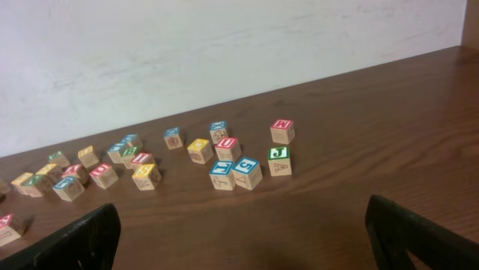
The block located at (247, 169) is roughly 1.7 inches across.
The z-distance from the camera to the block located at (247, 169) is 13.2 inches.
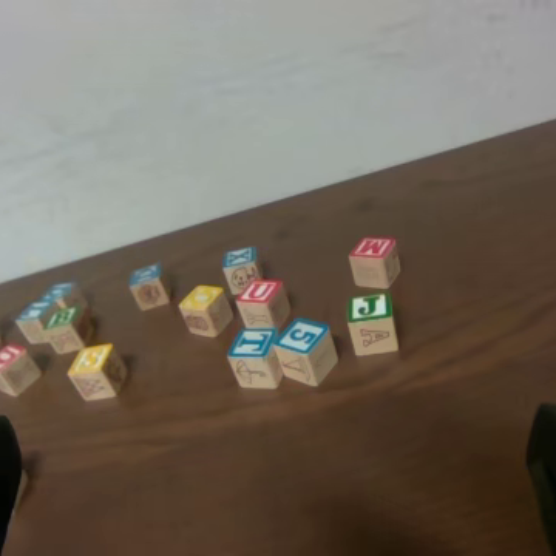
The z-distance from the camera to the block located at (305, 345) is 13.0 inches.
